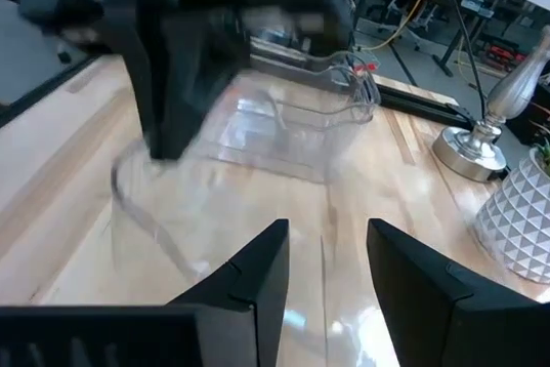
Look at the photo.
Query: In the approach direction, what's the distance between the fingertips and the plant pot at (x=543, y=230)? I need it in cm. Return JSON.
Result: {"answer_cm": 24.7}
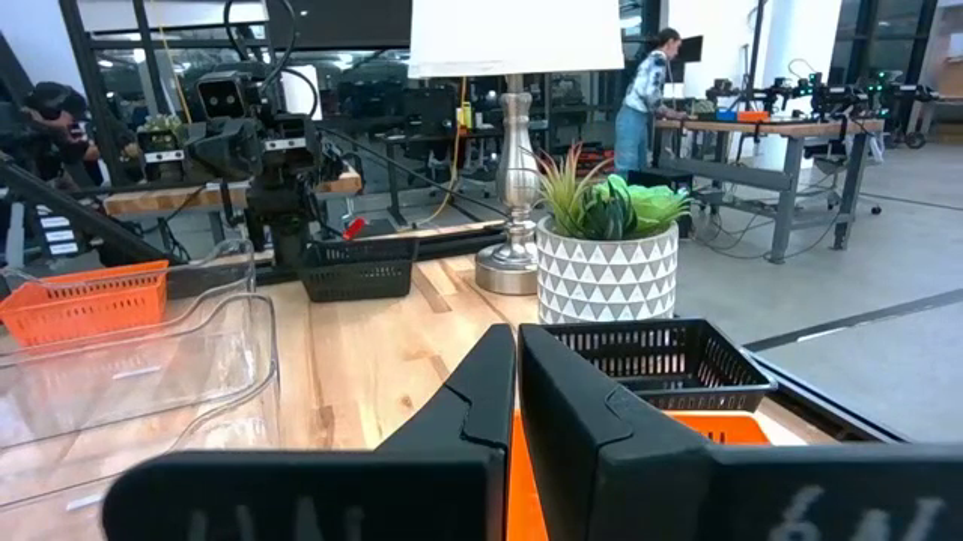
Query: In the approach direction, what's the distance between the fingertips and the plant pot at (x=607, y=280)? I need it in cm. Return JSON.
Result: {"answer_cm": 29.2}
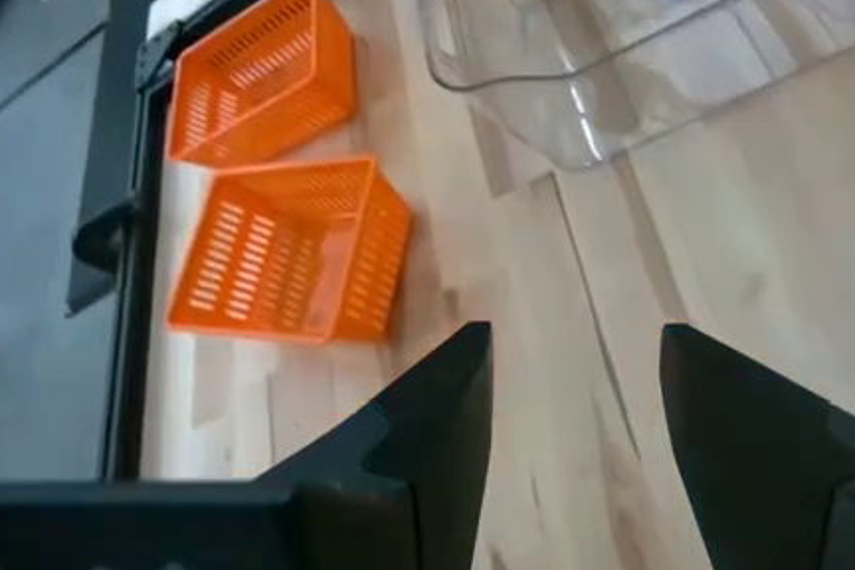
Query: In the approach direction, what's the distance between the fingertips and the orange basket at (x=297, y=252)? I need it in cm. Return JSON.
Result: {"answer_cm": 32.8}
